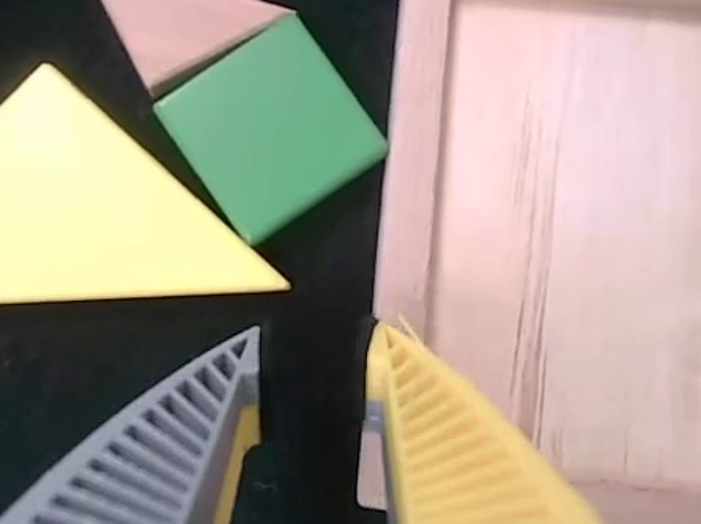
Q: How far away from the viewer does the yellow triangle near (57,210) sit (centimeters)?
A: Roughly 15.5 centimeters from the viewpoint.
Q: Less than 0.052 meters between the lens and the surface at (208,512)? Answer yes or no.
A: no
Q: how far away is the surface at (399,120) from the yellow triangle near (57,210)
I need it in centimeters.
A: roughly 7.8 centimeters
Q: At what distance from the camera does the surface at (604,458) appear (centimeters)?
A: I'd say 15.4 centimeters.
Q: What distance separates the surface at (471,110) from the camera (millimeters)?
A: 163 millimeters from the camera.
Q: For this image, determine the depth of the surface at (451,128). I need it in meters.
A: 0.162 meters from the camera.
